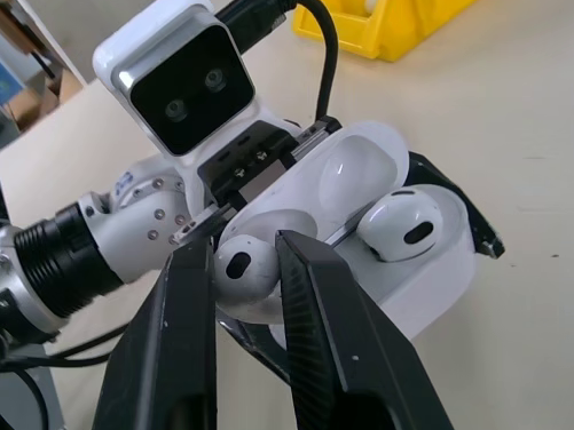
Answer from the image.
Jaw opening for the earbuds, in mm? Return JSON.
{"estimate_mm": 19}
Please report the distance between the lens and the white case. (Unit: mm) Return JSON.
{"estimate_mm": 112}
